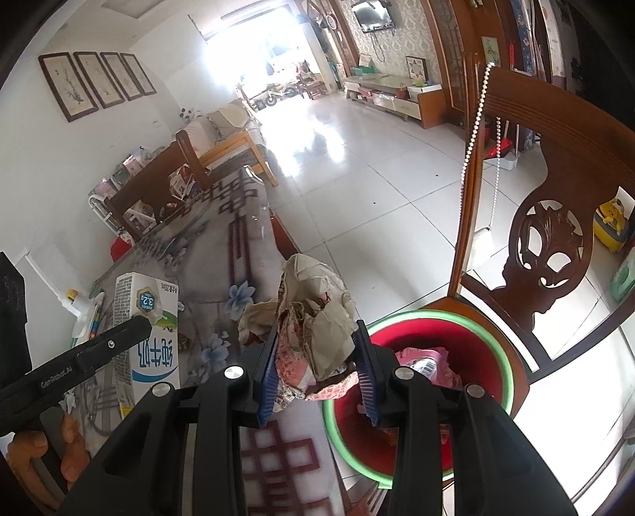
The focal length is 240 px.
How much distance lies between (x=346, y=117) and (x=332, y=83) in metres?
1.97

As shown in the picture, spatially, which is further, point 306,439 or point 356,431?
point 356,431

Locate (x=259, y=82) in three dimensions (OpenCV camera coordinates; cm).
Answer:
(-122.3, -390.8, 395.1)

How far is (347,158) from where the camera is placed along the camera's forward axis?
196.6 cm

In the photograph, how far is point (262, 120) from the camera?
3916 millimetres

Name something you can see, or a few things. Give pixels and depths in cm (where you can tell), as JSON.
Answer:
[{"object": "crumpled paper wad", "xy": [314, 318], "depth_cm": 10.8}, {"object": "wooden chair", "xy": [552, 246]}]

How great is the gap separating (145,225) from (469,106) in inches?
55.93

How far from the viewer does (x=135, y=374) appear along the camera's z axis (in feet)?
0.43

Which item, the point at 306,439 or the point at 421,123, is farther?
the point at 421,123

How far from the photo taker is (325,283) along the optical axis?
11.9 cm

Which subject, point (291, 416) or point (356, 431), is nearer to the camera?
point (291, 416)

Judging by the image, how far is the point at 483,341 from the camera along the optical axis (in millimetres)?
258

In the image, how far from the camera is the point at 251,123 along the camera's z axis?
2817 mm

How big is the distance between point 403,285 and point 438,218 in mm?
482

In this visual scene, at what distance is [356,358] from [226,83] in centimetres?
401.6

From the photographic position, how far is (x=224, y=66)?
100.19 inches

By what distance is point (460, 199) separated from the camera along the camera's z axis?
1271mm

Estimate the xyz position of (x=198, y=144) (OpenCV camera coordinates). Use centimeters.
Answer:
(-123.4, -127.9, 207.9)
